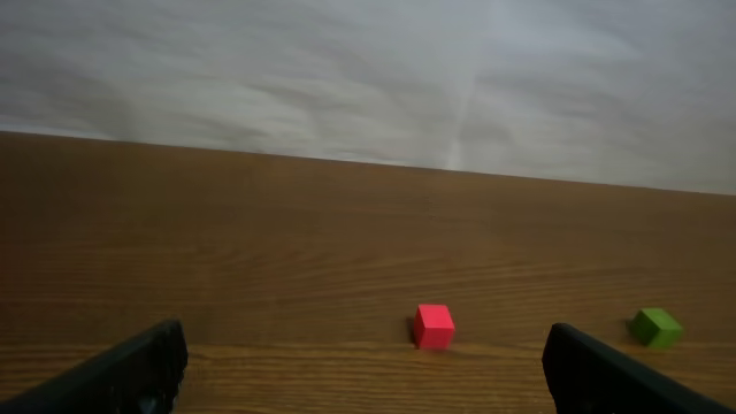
(1) Which way should the end effector shift to line up with the green cube at (x=656, y=328), left or right?
Solution: The green cube at (x=656, y=328) is positioned to the gripper's right.
(2) In gripper-forward terms, how far away is the green cube at (x=656, y=328) from the tips, in meters?
Solution: Projected onto the approach axis, the distance from the fingertips to the green cube at (x=656, y=328) comes to 0.213 m.
(3) The pink cube at (x=434, y=326) — how far ahead of the fingertips along the approach axis, in meters?
Solution: The pink cube at (x=434, y=326) lies ahead of the gripper tips, along the gripper axis, by 0.166 m.
(4) Based on this wrist cam shot, is the pink cube at (x=434, y=326) left of where the TCP is now?
Solution: No.
